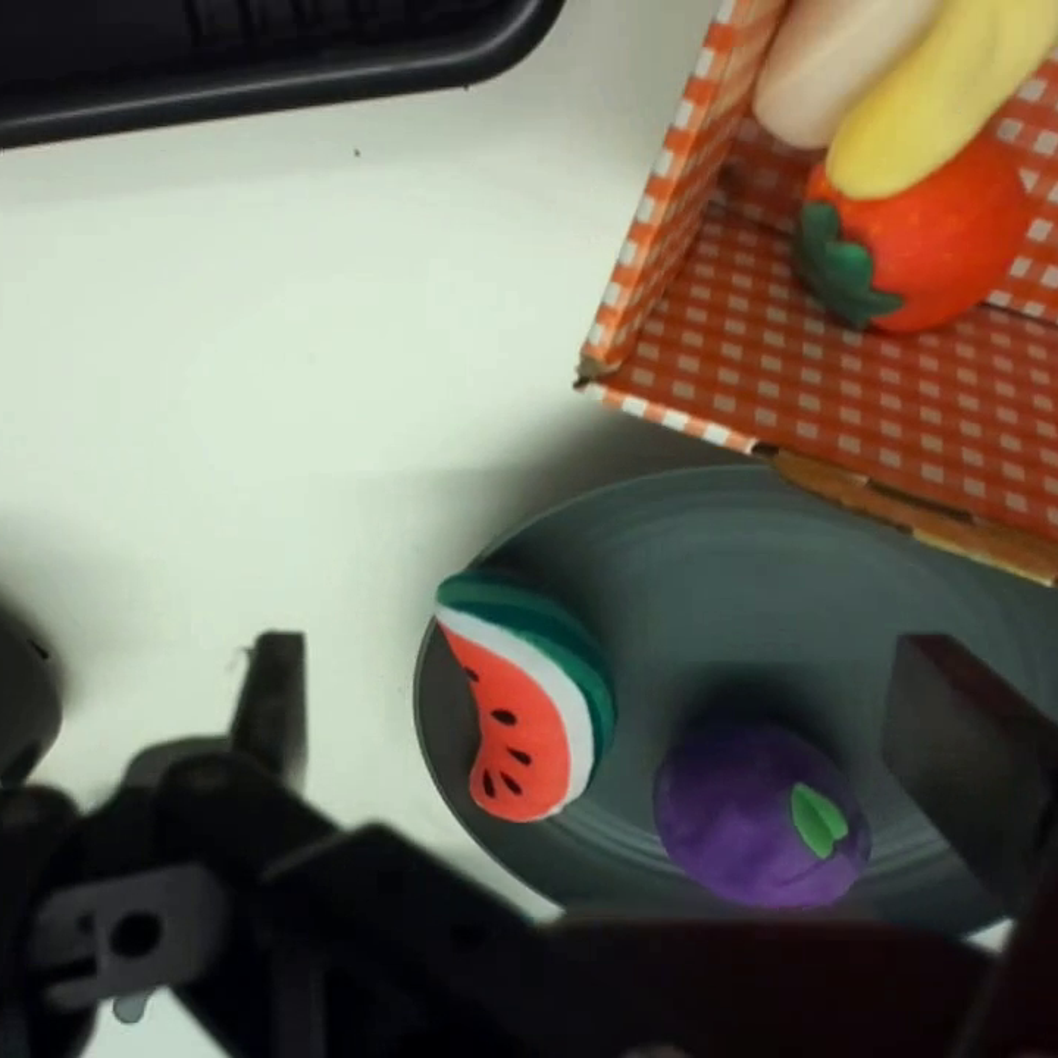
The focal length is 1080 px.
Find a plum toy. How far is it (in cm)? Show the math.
Position in the image: (761, 822)
Edges: (654, 809), (863, 818)
Apparent size = sqrt((863 - 654)^2 + (818 - 809)^2) = 209 px
Real size ≈ 7.2 cm
Depth = focal length * real size / apparent size = 1080 * 7.2 / 209 = 37.2 cm
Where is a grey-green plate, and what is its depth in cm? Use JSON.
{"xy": [731, 588], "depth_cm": 39.5}
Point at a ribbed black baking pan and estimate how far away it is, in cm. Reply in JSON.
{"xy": [232, 105], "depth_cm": 32.6}
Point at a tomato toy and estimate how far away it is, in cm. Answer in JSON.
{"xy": [938, 241], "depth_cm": 25.7}
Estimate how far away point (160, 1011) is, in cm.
70.7
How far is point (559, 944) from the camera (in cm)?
8.5
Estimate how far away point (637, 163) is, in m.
0.326
